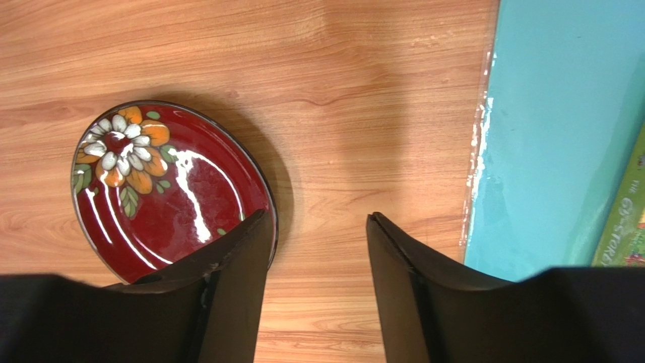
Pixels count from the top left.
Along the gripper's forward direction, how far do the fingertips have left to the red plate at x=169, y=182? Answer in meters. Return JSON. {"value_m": 0.064}
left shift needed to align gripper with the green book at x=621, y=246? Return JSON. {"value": false}
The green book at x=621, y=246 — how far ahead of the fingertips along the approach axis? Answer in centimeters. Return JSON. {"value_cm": 0.8}
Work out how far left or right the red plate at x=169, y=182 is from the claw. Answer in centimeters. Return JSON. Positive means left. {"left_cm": 10.6}
